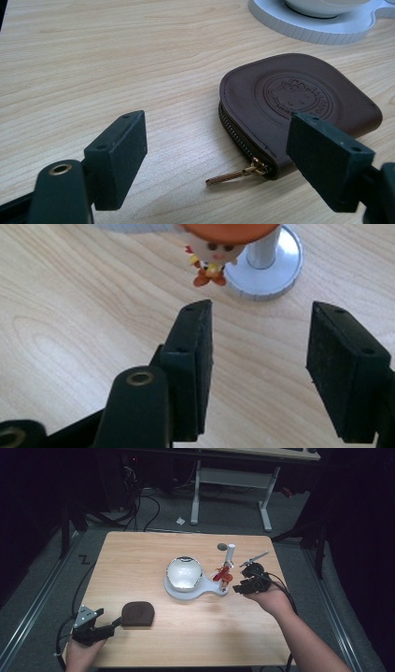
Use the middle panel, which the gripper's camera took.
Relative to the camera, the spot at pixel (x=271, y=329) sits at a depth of 223 mm.
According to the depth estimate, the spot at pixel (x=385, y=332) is 212 mm from the camera.
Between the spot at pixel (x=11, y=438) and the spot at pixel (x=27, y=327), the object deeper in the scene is the spot at pixel (x=27, y=327).
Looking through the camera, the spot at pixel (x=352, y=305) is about 217 mm away.
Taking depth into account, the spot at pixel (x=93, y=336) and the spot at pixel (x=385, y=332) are 208 mm apart.
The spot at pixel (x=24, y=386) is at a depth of 242 mm.
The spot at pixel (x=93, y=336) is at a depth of 240 mm.
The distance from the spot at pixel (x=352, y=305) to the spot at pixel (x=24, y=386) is 240 mm.
